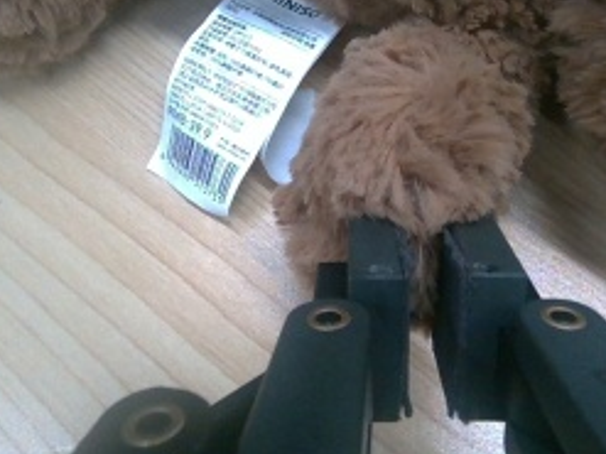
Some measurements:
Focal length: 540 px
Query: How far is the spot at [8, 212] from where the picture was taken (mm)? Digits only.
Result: 165
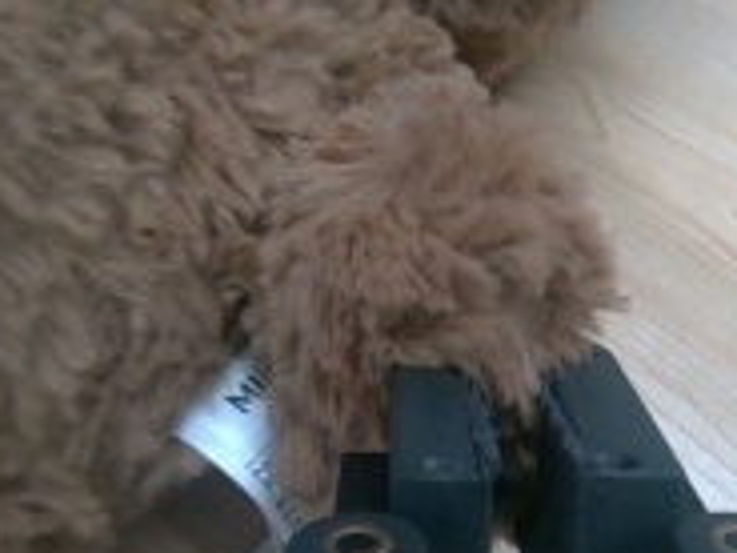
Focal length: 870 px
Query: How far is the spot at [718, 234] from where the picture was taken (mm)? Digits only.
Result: 201
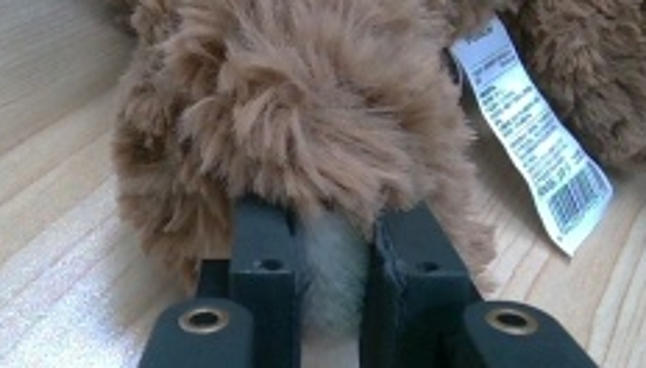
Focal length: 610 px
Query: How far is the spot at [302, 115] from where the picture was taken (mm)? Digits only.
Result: 95
